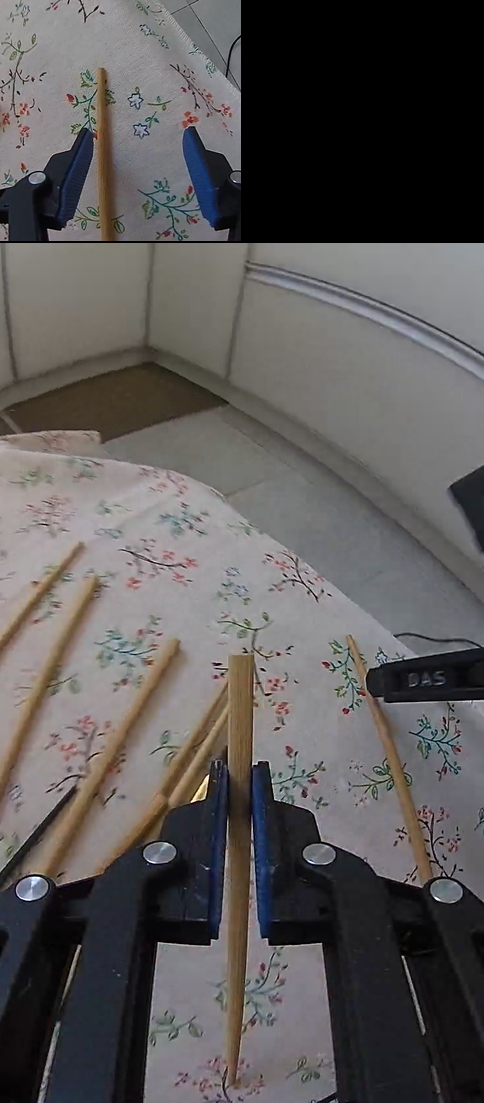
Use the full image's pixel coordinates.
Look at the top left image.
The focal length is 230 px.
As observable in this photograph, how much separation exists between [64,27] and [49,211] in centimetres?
12.1

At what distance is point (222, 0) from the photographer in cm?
35.5

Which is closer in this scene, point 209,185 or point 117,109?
point 209,185

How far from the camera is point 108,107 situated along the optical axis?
14.4 centimetres

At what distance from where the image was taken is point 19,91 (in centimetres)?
15.9

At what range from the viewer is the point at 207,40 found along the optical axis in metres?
0.37

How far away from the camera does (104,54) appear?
14.2cm

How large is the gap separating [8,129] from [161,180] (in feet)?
0.39

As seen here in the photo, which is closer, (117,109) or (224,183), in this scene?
(224,183)

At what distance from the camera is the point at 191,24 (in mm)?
374

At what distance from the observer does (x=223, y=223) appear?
6.8 centimetres

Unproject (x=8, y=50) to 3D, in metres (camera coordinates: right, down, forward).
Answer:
(-0.090, -0.051, 0.161)

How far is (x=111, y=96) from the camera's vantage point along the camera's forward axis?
0.468 feet

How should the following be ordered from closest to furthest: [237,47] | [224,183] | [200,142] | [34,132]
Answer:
[224,183], [200,142], [34,132], [237,47]

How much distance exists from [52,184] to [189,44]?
5.62 inches

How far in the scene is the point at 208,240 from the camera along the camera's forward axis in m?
0.13

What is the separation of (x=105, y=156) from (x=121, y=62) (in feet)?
0.20

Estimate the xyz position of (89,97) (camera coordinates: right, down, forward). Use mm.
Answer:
(-20, -14, 146)

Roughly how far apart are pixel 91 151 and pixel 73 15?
0.09 metres

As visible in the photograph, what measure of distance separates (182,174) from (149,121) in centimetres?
3.8

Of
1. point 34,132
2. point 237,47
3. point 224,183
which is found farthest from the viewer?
point 237,47

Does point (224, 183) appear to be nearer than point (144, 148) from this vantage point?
Yes

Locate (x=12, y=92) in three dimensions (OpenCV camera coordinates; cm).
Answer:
(-8.2, -1.8, 16.1)
